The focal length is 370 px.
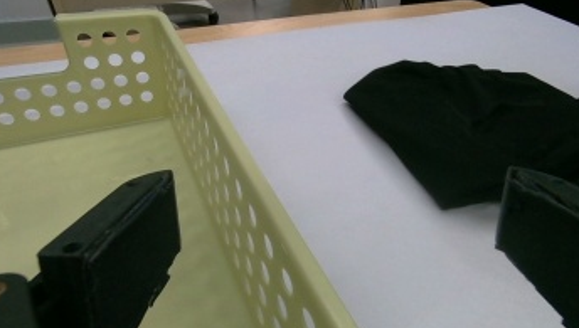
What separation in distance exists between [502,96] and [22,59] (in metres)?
0.48

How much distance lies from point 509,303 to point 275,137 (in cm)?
18.6

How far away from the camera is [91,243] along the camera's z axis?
62 mm

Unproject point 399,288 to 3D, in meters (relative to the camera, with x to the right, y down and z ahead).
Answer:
(0.059, 0.066, 0.193)

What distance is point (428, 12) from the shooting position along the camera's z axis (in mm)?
599

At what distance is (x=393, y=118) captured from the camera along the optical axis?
28.7 centimetres

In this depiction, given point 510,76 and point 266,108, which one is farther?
point 510,76

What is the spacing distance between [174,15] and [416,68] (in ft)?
6.42

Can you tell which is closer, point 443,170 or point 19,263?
point 19,263

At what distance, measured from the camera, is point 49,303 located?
0.195ft

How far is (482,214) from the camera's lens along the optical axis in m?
0.24

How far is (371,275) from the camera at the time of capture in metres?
0.20

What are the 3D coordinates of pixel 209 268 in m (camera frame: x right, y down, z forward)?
(-0.042, 0.055, 0.193)

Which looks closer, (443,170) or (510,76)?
(443,170)

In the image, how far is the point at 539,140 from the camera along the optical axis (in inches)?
10.36

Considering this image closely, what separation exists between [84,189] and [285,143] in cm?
13.9

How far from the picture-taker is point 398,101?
302 mm

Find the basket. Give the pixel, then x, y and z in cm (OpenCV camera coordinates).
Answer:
(219,170), at (-3.2, 0.3, 17.0)
